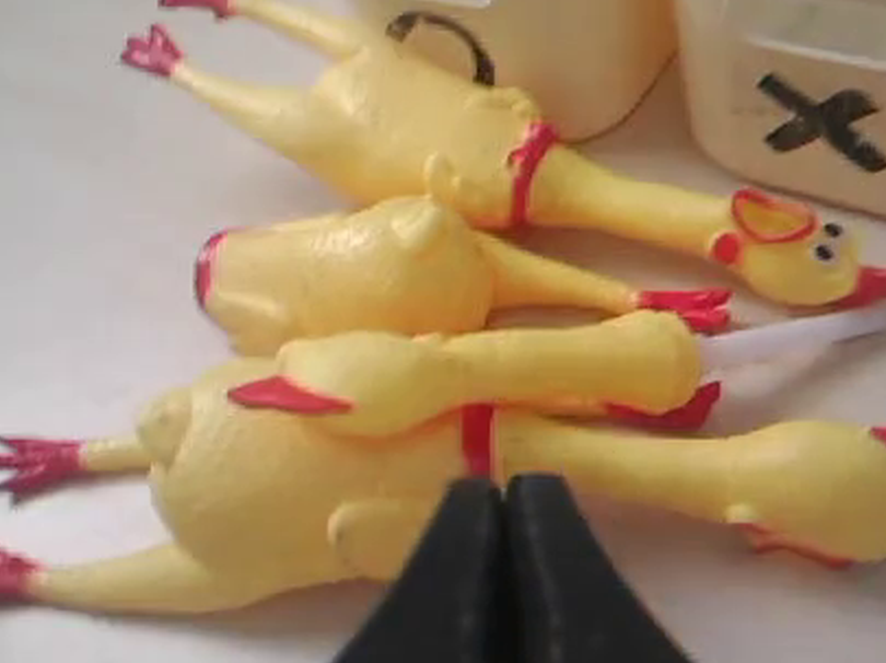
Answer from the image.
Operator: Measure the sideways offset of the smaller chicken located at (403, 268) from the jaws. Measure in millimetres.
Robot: Left by 35 mm
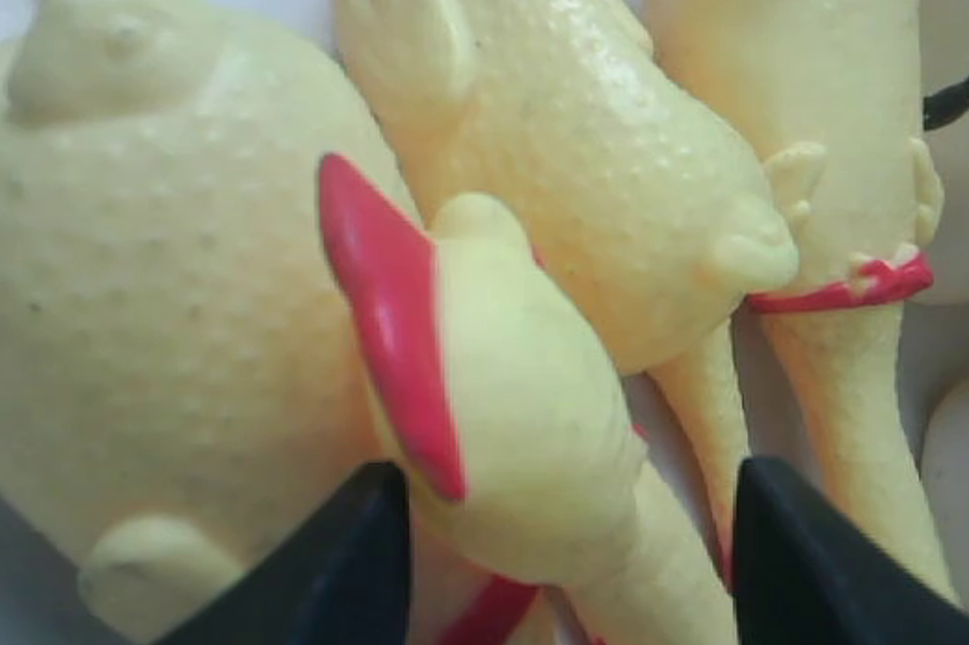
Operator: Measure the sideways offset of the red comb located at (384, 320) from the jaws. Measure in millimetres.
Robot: Left by 21 mm
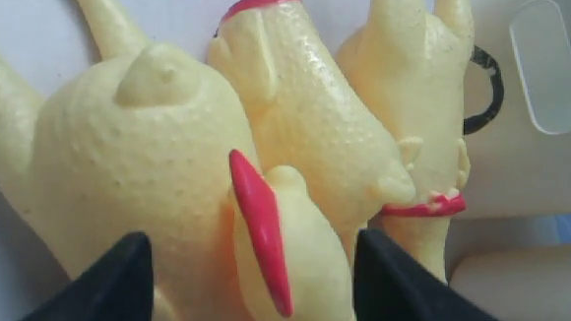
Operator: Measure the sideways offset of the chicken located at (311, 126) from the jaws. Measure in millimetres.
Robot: Right by 27 mm
